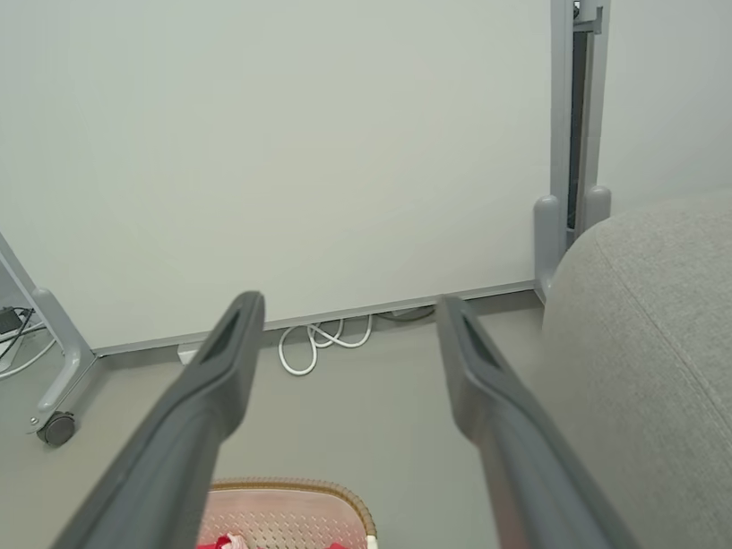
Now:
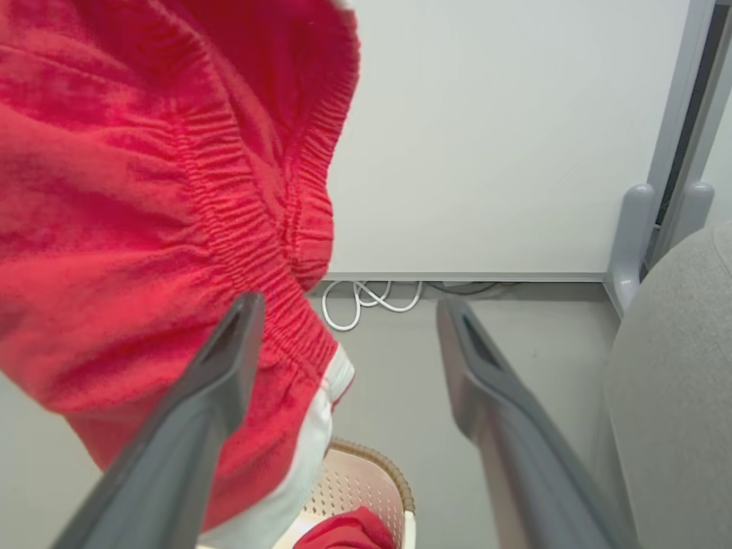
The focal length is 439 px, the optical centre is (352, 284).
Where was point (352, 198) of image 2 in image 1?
[289, 246]
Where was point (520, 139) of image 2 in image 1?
[431, 171]
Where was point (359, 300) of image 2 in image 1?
[314, 342]
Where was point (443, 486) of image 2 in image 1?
[413, 509]
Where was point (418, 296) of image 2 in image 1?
[370, 330]
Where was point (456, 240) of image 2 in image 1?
[393, 271]
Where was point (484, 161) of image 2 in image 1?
[403, 195]
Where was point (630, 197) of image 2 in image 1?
[539, 208]
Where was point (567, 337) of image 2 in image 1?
[511, 345]
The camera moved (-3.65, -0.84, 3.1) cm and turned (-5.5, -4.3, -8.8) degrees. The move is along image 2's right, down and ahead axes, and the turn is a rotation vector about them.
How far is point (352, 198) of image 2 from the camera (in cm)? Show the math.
Match in image 1: (289, 246)
Lens distortion: small
With the camera's turn undone = (289, 246) rotated by (5.5, 4.3, 8.8) degrees = (331, 197)
Shift in x = 331 - 352 = -21 px
Pixels from centre = 331 - 352 = -21 px
Depth = (focal length * move right - pixels from centre * move ahead) / shift = (439 * (-3.65) - (-21) * 3.1) / (-21) = (-1602.35 - (-65.1)) / (-21) = -1537.25 / (-21) = 73.2 cm
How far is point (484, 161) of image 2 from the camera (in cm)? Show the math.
Match in image 1: (403, 195)
Lens distortion: small
With the camera's turn undone = (403, 195) rotated by (5.5, 4.3, 8.8) degrees = (455, 161)
Shift in x = 455 - 484 = -29 px
Pixels from centre = 455 - 352 = 103 px
Depth = (focal length * move right - pixels from centre * move ahead) / shift = (439 * (-3.65) - 103 * 3.1) / (-29) = (-1602.35 - 319.3) / (-29) = -1921.65 / (-29) = 66.3 cm
